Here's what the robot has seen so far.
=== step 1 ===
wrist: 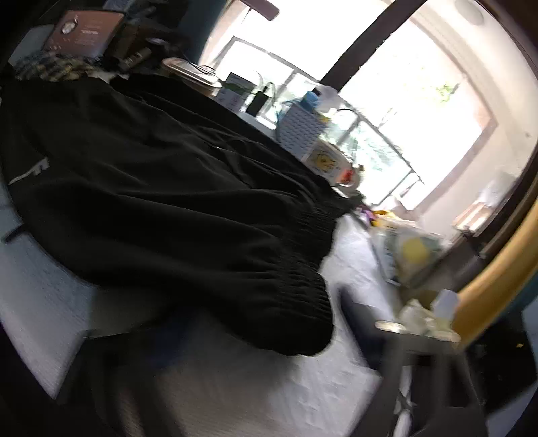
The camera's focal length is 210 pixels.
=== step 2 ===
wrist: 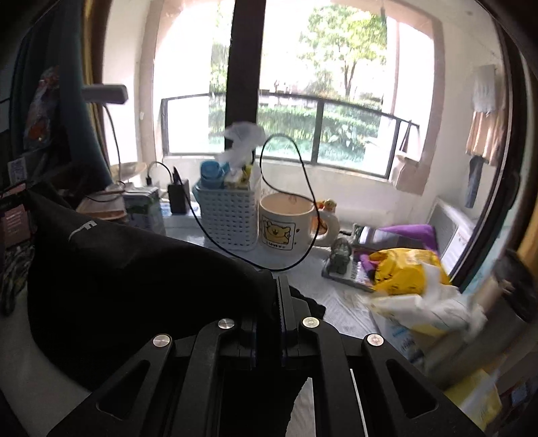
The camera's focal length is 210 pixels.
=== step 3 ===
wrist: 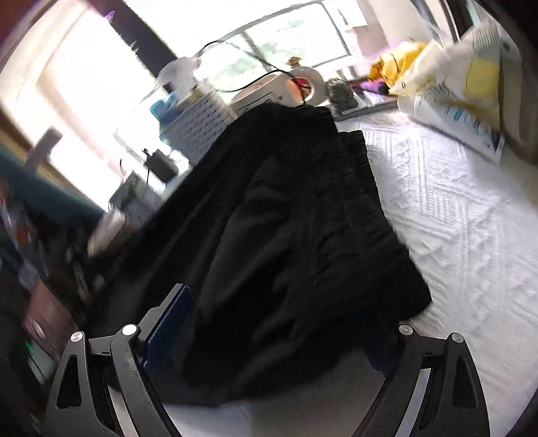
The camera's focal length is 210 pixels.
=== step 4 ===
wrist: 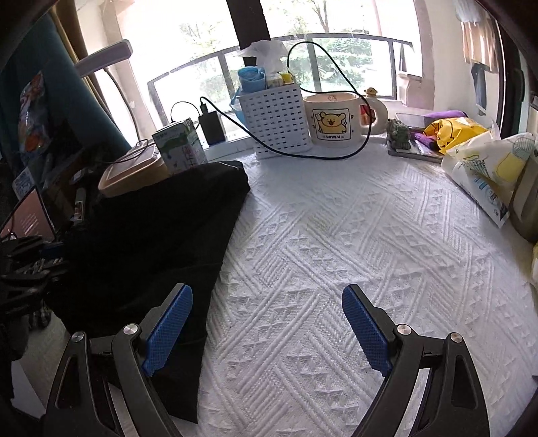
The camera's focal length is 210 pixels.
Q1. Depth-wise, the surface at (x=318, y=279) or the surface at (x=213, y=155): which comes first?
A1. the surface at (x=318, y=279)

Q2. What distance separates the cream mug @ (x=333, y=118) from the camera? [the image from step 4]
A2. approx. 0.269 m

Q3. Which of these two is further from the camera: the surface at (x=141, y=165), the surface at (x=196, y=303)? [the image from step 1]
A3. the surface at (x=141, y=165)

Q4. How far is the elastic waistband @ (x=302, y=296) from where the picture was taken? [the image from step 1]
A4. approx. 0.116 m

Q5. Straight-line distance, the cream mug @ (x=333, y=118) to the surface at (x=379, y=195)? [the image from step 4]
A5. approx. 0.148 m

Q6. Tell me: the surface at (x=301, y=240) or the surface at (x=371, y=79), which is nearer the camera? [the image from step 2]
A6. the surface at (x=301, y=240)

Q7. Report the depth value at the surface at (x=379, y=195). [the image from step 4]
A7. approx. 0.206 m

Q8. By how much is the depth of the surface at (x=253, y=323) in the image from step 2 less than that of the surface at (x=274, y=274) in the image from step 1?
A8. 0.046 m

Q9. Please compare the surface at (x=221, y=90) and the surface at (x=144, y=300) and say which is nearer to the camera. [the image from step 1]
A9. the surface at (x=144, y=300)

